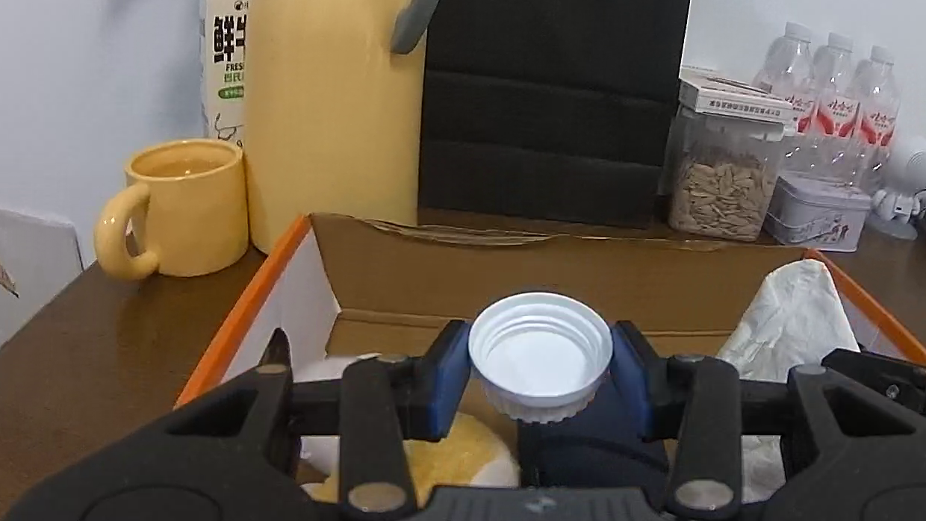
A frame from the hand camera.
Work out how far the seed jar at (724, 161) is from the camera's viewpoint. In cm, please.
51.4cm.

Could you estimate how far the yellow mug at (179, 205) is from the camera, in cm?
32.3cm.

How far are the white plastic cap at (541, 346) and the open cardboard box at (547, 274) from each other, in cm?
20.3cm.

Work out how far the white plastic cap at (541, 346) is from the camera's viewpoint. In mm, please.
134mm.

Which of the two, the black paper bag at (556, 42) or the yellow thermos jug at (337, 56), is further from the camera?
The black paper bag.

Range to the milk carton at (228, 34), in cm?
40.2cm.

